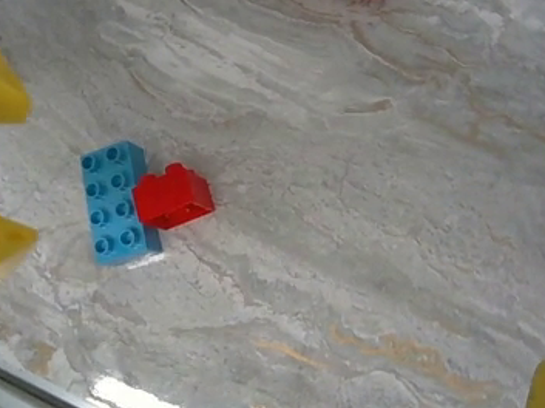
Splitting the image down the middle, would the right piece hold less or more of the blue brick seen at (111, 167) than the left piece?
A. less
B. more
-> A
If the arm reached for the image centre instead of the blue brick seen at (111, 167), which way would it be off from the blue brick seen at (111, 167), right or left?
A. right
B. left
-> A
